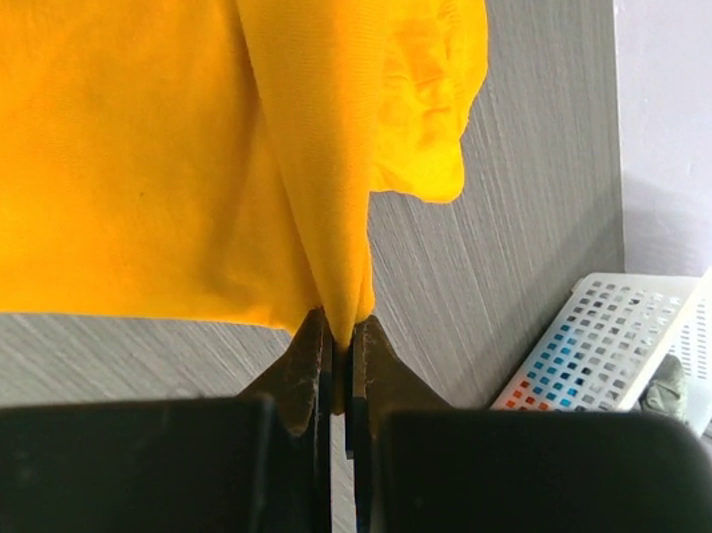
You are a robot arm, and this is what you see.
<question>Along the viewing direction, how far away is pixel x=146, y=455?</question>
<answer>Approximately 1.3 inches.</answer>
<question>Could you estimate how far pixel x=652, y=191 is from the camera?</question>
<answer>Approximately 18.3 inches.</answer>
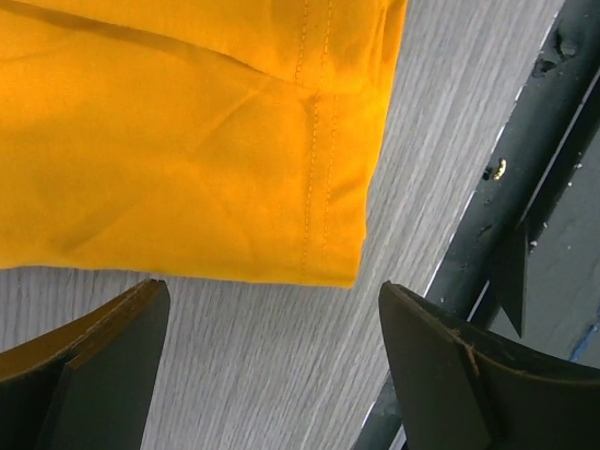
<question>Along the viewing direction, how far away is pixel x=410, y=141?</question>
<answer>Approximately 6.5 inches.</answer>
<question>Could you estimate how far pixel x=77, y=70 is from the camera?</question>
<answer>Approximately 5.0 inches.</answer>
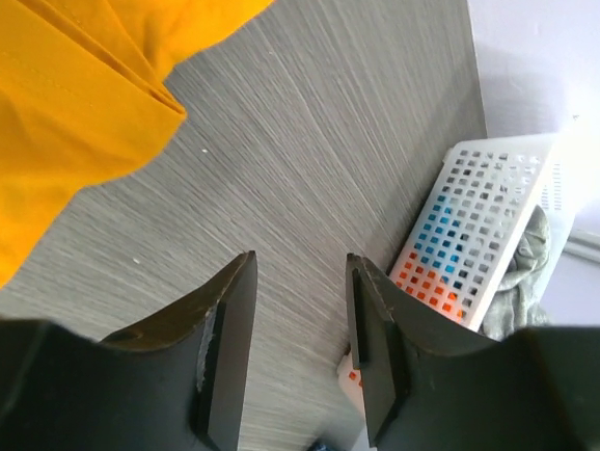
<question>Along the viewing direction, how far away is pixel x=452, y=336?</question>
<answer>Approximately 3.0 inches.</answer>
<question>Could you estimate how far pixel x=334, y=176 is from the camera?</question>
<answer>Approximately 11.6 inches.</answer>
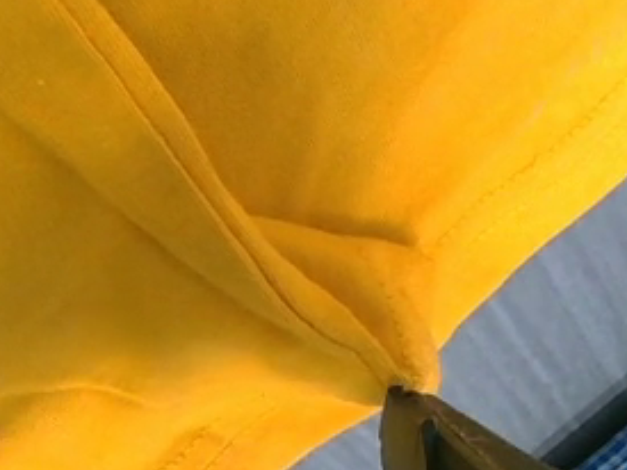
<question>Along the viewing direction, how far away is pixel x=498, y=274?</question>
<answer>Approximately 7.3 inches.</answer>
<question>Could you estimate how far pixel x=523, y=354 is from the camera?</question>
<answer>Approximately 8.4 inches.</answer>
